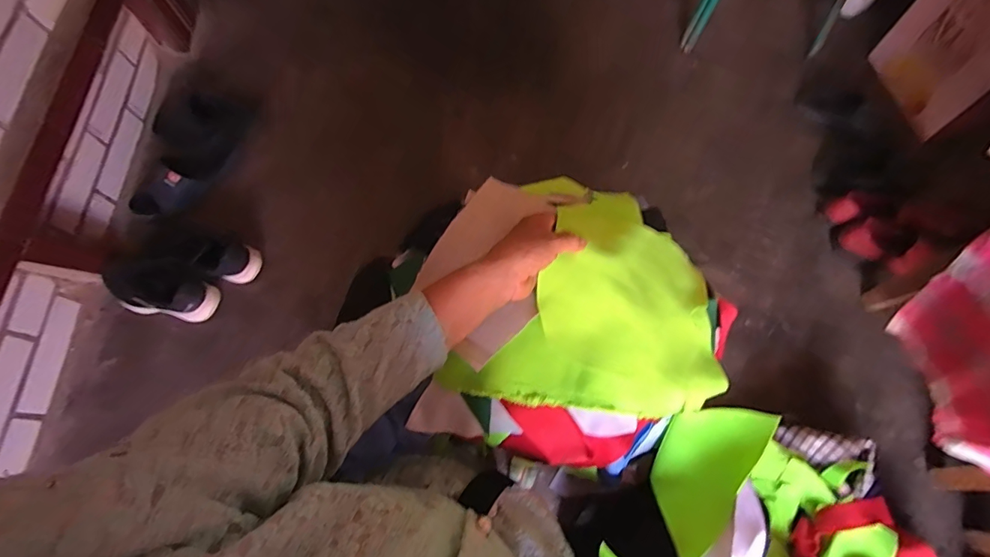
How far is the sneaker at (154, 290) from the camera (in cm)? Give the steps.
Edges: (101, 277), (221, 298)
Real size parallel to the image plane: about 26.5 cm
Size in the image = sqrt((221 - 101)^2 + (298 - 277)^2) = 122 px
Focal length: about 470 px
Depth = focal length * real size / size in the image = 470 * 26.5 / 122 = 102.1 cm
